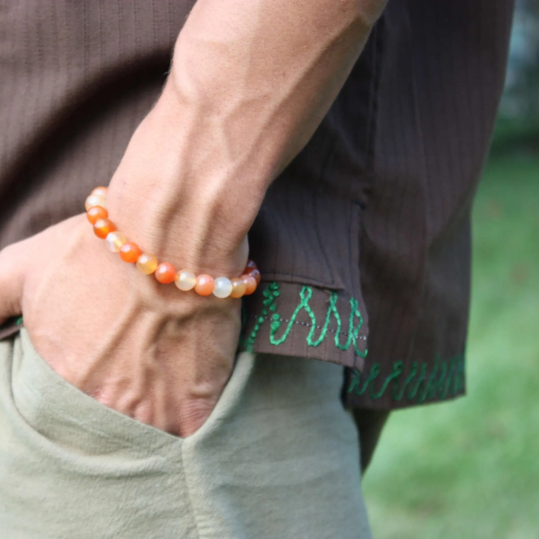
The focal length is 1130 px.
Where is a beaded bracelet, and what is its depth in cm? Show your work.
Position in the image: (165, 267)
Edges: (86, 215), (249, 294)
Apparent size = √((249 - 86)² + (294 - 215)²) = 181 px
Actual size ≈ 7.0 cm
Distance = focal length · actual size / apparent size = 1130 · 7.0 / 181 = 43.7 cm
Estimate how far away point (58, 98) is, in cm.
46.6
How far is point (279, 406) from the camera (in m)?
0.479
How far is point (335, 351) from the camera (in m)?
0.454
